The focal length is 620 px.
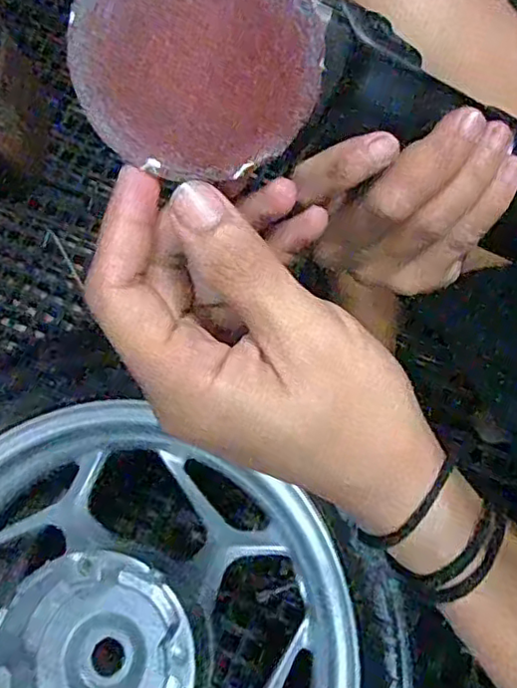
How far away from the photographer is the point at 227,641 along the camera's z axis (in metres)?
0.489

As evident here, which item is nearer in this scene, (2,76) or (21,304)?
(2,76)

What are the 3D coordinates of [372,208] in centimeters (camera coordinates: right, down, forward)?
(4.7, -5.7, 24.9)

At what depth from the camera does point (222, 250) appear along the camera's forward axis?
0.180 meters

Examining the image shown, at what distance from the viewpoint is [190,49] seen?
0.173 m

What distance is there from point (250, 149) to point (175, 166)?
0.024 m

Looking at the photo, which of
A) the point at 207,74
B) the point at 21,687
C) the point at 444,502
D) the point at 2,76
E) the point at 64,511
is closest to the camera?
the point at 207,74

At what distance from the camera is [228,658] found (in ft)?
1.593

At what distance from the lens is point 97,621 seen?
1.609 ft

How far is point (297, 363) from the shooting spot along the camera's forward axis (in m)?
0.182

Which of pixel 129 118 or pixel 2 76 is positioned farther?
pixel 2 76

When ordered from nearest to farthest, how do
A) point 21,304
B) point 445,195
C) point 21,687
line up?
point 445,195, point 21,687, point 21,304

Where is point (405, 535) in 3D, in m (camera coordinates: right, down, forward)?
(0.048, 0.060, 0.206)

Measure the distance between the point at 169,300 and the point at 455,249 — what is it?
133 mm

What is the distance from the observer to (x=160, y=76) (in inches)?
6.94

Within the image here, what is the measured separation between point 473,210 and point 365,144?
0.188 feet

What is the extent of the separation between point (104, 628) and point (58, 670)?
1.50 inches

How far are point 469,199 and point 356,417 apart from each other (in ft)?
0.392

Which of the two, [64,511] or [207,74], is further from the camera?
[64,511]

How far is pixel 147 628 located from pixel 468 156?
0.405m

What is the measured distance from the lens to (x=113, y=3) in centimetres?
16.3

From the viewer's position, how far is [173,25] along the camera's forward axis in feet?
0.553

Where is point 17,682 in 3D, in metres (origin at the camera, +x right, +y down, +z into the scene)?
(-0.166, 0.231, 0.476)
